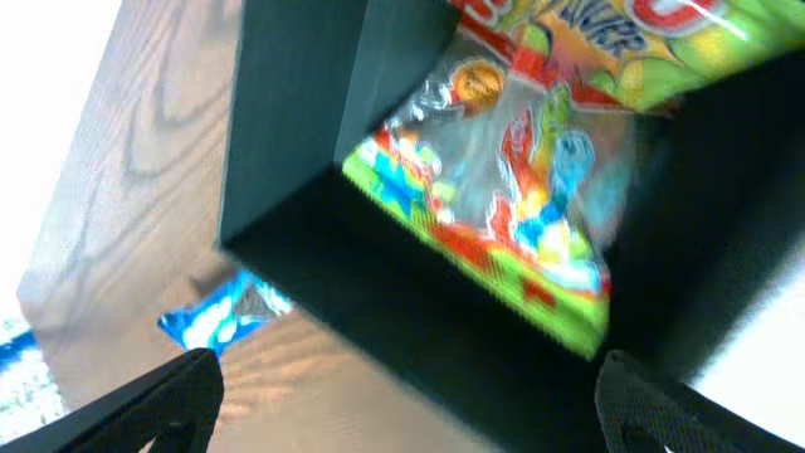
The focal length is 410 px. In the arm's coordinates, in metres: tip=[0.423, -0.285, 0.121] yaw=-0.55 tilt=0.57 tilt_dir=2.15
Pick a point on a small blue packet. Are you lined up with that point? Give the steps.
Small blue packet: at (210, 325)
Where the gripper would land: (512, 266)
Error right in the picture ≈ -0.219 m
Error up in the picture ≈ -0.085 m
Picture right, in the arm's axes = (cos(yaw), sin(yaw)) = (cos(-0.55), sin(-0.55)) = (0.853, -0.523)
Picture up, in the arm's axes = (-sin(yaw), cos(yaw)) = (0.523, 0.853)
Move = error right × picture right + error up × picture up = -0.219 × (0.853, -0.523) + (-0.085) × (0.523, 0.853) = (-0.231, 0.042) m
Target = tip + move = (0.423, -0.285) + (-0.231, 0.042) = (0.192, -0.243) m
Length of the move = √((-0.231)² + 0.042²) = 0.235 m
Lined up (within 0.02 m)? 0.235 ≥ 0.02, so no
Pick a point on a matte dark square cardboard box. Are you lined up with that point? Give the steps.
Matte dark square cardboard box: at (336, 57)
Where the gripper would land: (512, 266)
Error right in the picture ≈ -0.108 m
Error up in the picture ≈ 0.094 m
Picture right, in the arm's axes = (cos(yaw), sin(yaw)) = (cos(-0.55), sin(-0.55)) = (0.853, -0.523)
Picture up, in the arm's axes = (-sin(yaw), cos(yaw)) = (0.523, 0.853)
Move = error right × picture right + error up × picture up = -0.108 × (0.853, -0.523) + 0.094 × (0.523, 0.853) = (-0.043, 0.137) m
Target = tip + move = (0.423, -0.285) + (-0.043, 0.137) = (0.380, -0.148) m
Length of the move = √((-0.043)² + 0.137²) = 0.144 m
Lined up (within 0.02 m)? 0.144 ≥ 0.02, so no
